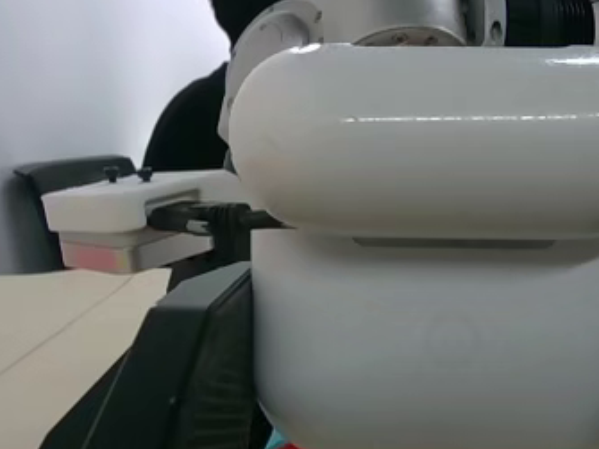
distance camera to point x=208, y=211: 207 mm.
point x=192, y=179 vs point x=247, y=288 nearer: Point x=247, y=288.
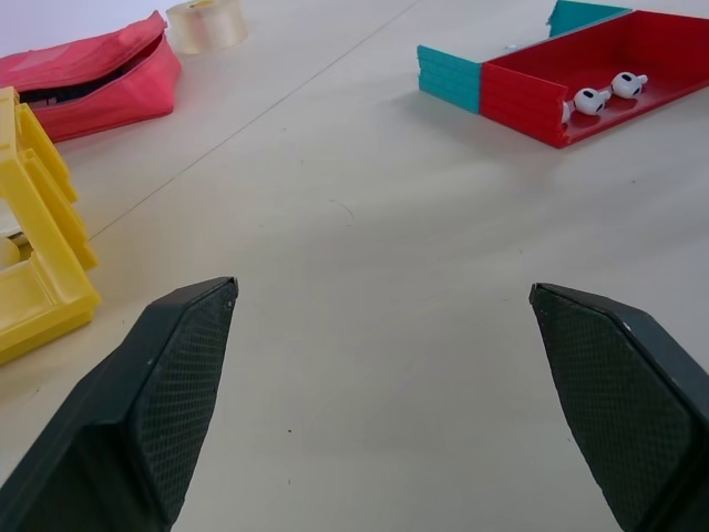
distance camera to point x=624, y=514: 67 mm.
point x=214, y=34 vs point x=659, y=433 nearer: Point x=659, y=433.
